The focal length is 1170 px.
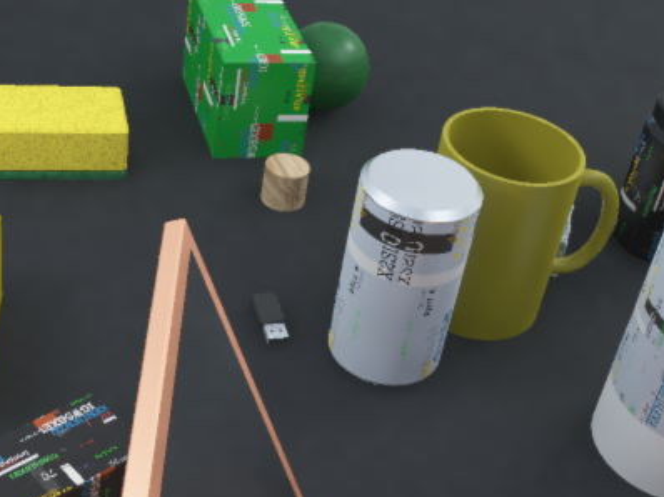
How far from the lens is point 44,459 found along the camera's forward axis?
530 millimetres

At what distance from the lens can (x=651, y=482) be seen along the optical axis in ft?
2.028

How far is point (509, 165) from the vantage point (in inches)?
28.59

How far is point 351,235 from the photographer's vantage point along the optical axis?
0.626 metres

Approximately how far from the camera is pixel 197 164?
0.813 metres

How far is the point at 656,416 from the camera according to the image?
0.598m

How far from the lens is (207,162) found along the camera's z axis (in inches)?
32.17

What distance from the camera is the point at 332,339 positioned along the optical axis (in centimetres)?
66.5

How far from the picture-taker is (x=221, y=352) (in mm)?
446
